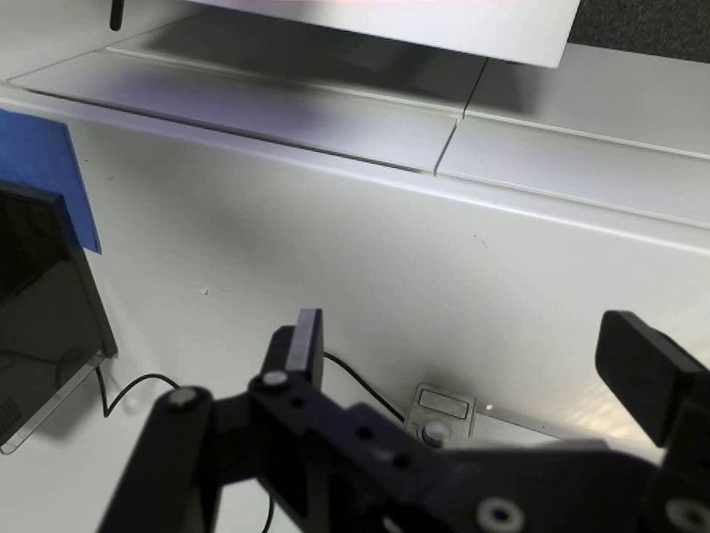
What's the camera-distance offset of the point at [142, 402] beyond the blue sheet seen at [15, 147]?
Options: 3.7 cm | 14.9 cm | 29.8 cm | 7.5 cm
29.8 cm
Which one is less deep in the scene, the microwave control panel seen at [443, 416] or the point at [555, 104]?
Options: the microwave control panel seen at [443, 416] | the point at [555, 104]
the microwave control panel seen at [443, 416]
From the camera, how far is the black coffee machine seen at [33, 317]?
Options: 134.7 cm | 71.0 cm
71.0 cm
